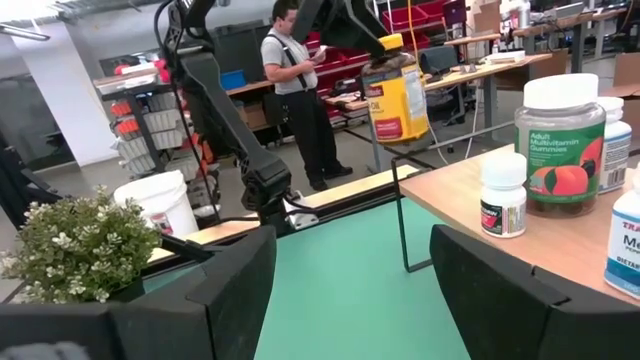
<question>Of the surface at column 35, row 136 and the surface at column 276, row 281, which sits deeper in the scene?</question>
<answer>the surface at column 35, row 136</answer>
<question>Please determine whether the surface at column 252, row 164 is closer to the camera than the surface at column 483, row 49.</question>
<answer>yes</answer>
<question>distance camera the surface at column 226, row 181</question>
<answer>340 centimetres</answer>
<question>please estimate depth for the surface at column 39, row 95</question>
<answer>411 centimetres</answer>
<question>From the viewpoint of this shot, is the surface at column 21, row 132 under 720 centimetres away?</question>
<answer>yes</answer>
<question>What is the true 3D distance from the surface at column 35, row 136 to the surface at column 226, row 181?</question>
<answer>297 centimetres</answer>
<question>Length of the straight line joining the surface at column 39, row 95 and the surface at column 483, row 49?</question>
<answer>539 centimetres</answer>
